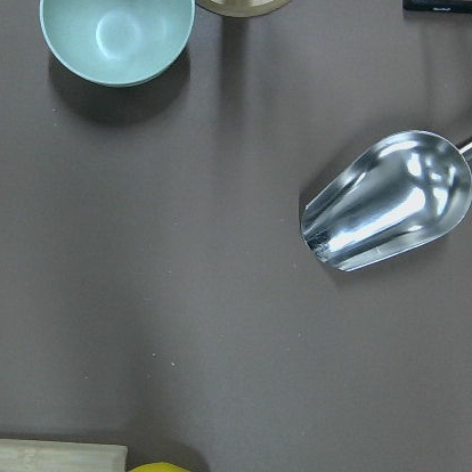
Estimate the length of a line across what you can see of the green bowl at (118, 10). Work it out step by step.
Physical size ≈ 13.5 cm
Edges: (39, 11), (195, 11)
Size in pixels = 195 - 39 = 156 px
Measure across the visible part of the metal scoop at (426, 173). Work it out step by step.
Physical size ≈ 9.4 cm
Edges: (410, 130), (449, 232)
Size in pixels = √((449 - 410)² + (232 - 130)²) = 109 px
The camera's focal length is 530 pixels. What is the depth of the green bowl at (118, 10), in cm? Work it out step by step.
Depth = focal length · physical size / size in pixels = 530 · 13.5 / 156 = 45.9 cm
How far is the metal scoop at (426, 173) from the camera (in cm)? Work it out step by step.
Depth = focal length · physical size / size in pixels = 530 · 9.4 / 109 = 45.7 cm
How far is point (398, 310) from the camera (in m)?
0.482
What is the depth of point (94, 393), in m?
0.478
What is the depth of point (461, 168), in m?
0.452
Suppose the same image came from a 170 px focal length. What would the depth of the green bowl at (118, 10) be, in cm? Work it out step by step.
Depth = focal length · physical size / size in pixels = 170 · 13.5 / 156 = 14.7 cm
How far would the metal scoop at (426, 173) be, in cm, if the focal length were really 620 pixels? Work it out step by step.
Depth = focal length · physical size / size in pixels = 620 · 9.4 / 109 = 53.5 cm
